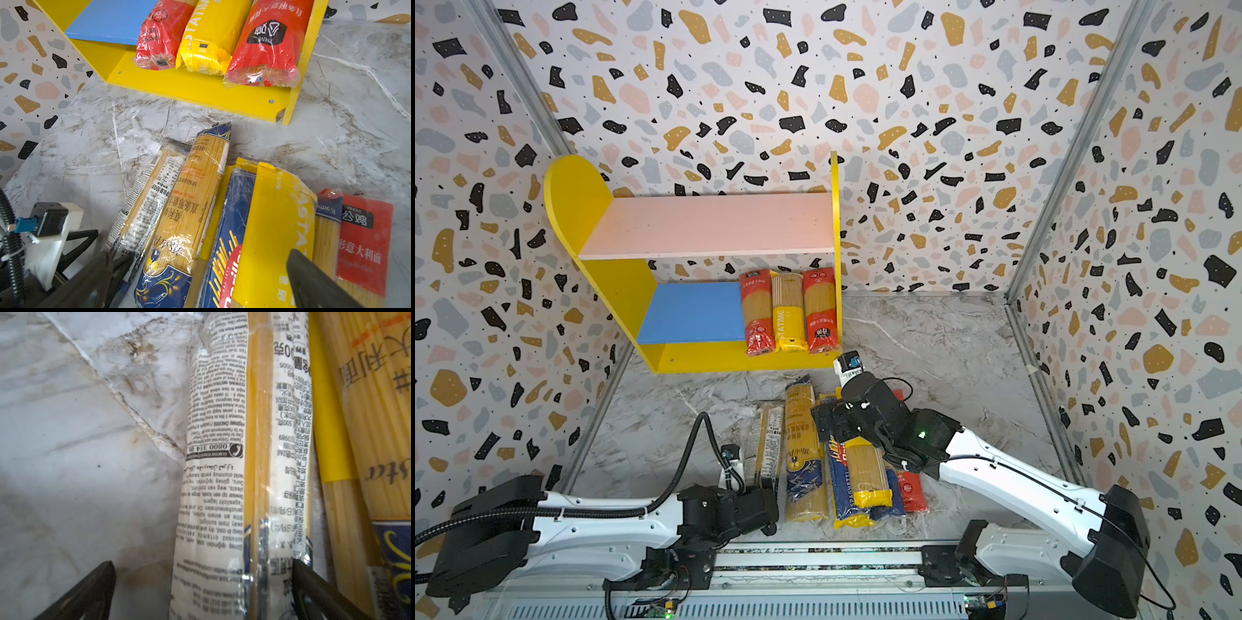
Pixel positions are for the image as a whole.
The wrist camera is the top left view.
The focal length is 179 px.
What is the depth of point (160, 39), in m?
0.235
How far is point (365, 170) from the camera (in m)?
0.279
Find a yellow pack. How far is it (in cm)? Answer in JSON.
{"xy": [274, 221], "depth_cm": 20.8}
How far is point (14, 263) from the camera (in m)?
0.190
